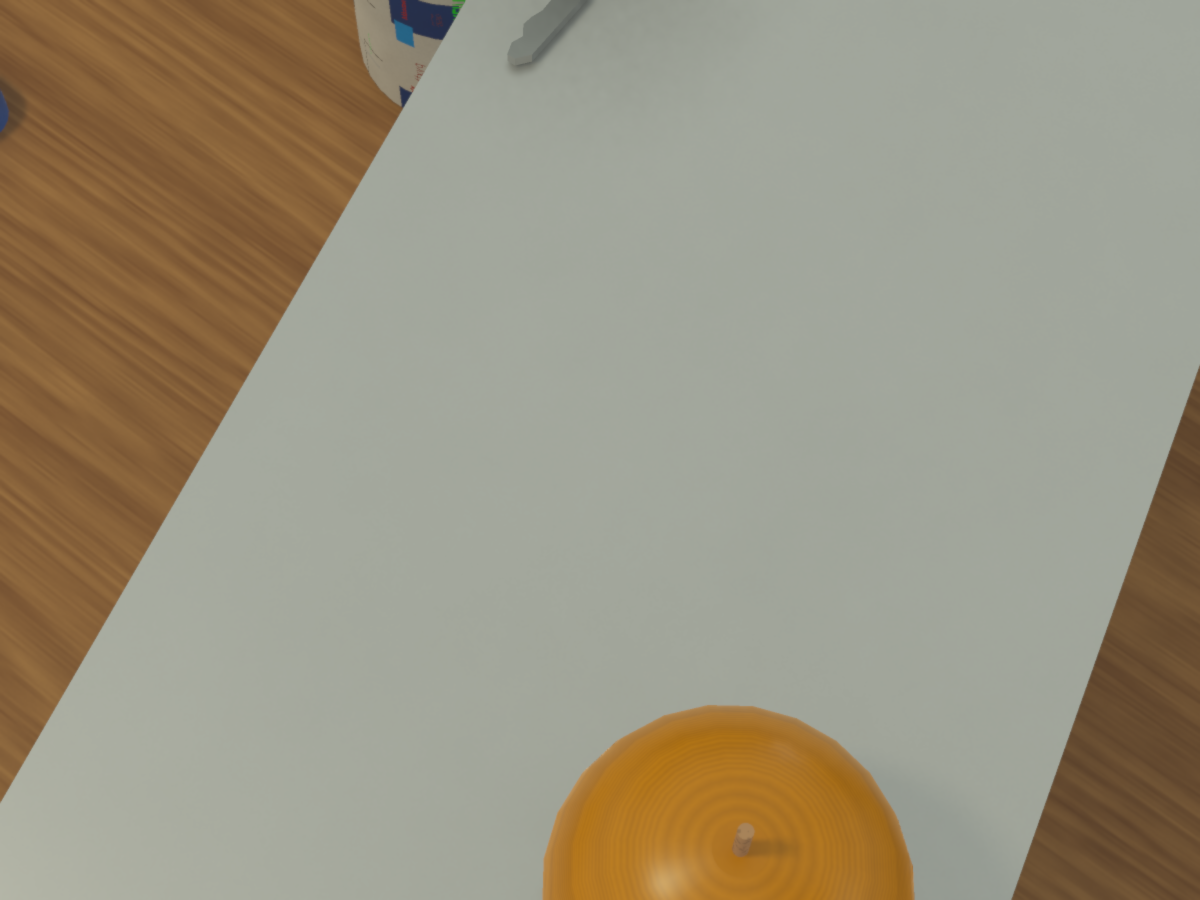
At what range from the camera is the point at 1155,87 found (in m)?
0.44

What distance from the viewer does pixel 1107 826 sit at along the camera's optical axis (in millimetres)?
586

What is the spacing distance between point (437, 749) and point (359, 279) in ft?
0.33

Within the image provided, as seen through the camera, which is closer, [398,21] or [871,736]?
[871,736]

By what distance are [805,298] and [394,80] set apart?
0.29 metres

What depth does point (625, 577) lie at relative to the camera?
38.7cm

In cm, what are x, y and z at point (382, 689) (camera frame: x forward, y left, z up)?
(37.7, 4.0, -4.4)

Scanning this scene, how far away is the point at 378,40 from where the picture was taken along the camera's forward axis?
65.7 centimetres

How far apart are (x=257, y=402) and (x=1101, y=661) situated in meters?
0.31

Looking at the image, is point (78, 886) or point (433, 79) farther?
point (433, 79)

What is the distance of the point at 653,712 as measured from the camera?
376mm

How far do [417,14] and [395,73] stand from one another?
1.57 inches

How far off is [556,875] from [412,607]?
0.253ft

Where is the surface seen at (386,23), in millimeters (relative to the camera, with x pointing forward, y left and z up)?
(643, 67, 134)

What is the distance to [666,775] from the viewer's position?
12.48 inches

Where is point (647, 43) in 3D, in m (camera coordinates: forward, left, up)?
(0.440, -0.010, 0.087)

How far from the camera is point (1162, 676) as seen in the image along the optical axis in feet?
1.99

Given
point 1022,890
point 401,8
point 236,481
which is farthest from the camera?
point 401,8

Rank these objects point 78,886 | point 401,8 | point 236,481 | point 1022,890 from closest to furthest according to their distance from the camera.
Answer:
1. point 78,886
2. point 236,481
3. point 1022,890
4. point 401,8

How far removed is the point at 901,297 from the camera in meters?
0.41

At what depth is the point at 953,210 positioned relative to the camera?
0.42 metres

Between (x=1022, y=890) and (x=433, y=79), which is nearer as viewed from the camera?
(x=433, y=79)

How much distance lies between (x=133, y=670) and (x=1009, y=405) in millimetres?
176
